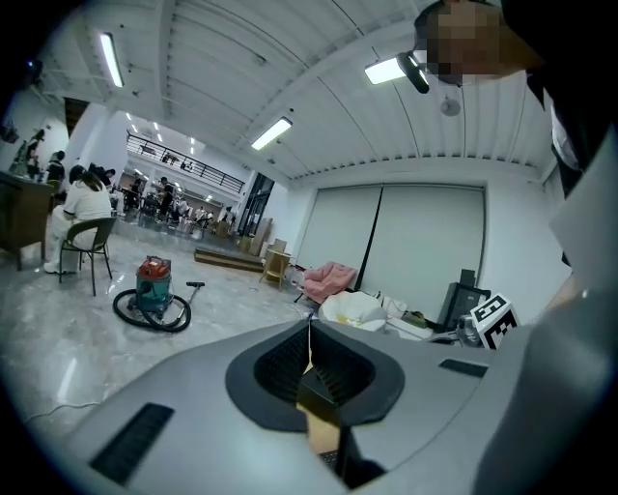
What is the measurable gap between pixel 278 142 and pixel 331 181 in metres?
1.428

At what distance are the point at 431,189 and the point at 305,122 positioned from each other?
2.327 meters

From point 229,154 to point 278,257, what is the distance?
281.5 centimetres

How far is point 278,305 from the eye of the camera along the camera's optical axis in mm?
2057

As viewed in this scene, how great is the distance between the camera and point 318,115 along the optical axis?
5.652 feet

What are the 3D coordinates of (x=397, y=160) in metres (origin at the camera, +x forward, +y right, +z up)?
(2.081, 1.580, 1.556)

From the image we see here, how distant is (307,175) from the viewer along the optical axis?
12.214ft

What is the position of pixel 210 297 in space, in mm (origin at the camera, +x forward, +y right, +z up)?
(1572, -1182, -597)

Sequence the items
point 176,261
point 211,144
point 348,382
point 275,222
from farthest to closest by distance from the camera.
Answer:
point 275,222
point 211,144
point 176,261
point 348,382

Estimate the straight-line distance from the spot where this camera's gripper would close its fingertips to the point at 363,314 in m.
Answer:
2.060

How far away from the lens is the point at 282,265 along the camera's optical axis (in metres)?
2.844

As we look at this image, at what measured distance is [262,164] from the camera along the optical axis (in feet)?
11.612

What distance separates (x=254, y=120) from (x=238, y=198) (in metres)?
6.054

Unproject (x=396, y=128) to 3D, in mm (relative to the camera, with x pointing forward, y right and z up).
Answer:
(1491, 1241, 1678)

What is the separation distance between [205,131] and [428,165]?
4432 mm

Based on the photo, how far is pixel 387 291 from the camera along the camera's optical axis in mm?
2098

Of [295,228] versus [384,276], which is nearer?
[384,276]

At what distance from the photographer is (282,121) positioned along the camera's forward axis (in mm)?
1639

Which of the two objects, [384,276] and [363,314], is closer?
[363,314]

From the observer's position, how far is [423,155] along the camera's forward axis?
1.728m

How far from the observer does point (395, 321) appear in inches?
67.84

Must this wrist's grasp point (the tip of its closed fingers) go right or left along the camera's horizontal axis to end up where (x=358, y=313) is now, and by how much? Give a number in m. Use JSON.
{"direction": "right", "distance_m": 0.710}

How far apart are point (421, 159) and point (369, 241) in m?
1.673

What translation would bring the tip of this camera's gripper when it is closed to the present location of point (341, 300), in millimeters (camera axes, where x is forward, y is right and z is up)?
(1935, 498, -697)

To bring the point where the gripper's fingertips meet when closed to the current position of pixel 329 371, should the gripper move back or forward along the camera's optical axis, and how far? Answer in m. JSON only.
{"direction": "back", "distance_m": 0.031}

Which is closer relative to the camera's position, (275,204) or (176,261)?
(176,261)

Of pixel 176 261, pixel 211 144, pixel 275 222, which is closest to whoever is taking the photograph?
pixel 176 261
